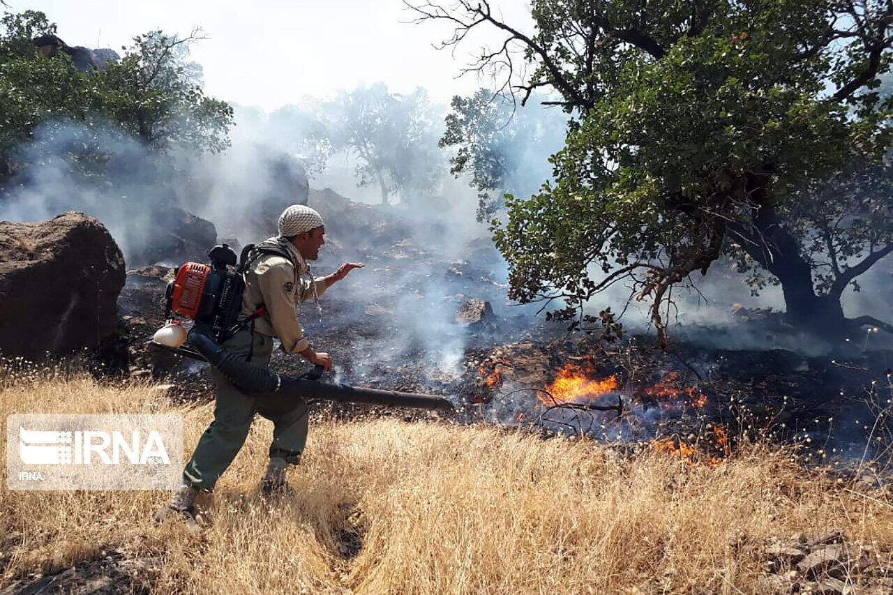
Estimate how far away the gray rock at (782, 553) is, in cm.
251.4
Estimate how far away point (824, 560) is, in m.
2.379
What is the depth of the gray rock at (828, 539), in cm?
260.0
